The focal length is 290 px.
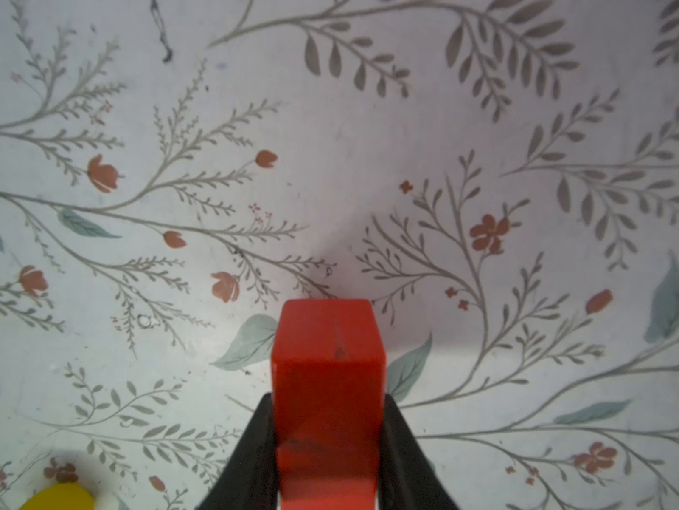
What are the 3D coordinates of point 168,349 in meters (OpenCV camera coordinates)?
(-0.070, 0.036, 0.115)

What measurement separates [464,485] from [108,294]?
0.169 m

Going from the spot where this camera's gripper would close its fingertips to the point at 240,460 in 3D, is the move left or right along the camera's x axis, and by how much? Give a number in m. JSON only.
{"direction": "left", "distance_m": 0.018}

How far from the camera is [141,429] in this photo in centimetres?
12.7

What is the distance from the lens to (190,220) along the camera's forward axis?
10.0 centimetres

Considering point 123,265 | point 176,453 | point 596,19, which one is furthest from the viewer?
point 176,453

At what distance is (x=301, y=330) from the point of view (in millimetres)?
81

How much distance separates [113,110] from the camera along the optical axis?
9.0 centimetres

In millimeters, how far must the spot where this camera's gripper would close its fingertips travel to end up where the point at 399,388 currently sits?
37

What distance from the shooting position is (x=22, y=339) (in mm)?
115

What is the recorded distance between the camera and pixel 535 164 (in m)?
0.094

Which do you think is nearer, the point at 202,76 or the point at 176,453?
the point at 202,76

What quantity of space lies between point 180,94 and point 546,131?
0.117 metres

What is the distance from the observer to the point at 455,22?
8.3 centimetres

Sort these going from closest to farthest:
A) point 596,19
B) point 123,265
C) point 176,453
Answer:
1. point 596,19
2. point 123,265
3. point 176,453

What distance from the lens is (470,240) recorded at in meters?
0.101

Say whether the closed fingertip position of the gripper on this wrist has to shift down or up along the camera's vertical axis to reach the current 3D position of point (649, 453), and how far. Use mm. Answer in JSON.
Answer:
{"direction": "down", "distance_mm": 29}

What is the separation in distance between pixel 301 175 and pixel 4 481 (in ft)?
0.677

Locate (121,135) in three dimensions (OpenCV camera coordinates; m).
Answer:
(-0.074, -0.038, 0.093)

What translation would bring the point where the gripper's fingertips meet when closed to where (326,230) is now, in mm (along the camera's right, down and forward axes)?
(0, -56, 5)

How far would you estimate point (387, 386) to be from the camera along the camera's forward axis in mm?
118

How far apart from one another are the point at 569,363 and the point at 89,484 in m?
0.222

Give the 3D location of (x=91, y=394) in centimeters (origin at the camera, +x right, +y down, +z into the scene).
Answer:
(-10.9, 5.7, 12.2)

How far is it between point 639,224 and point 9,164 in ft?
0.718

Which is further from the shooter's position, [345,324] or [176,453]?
[176,453]
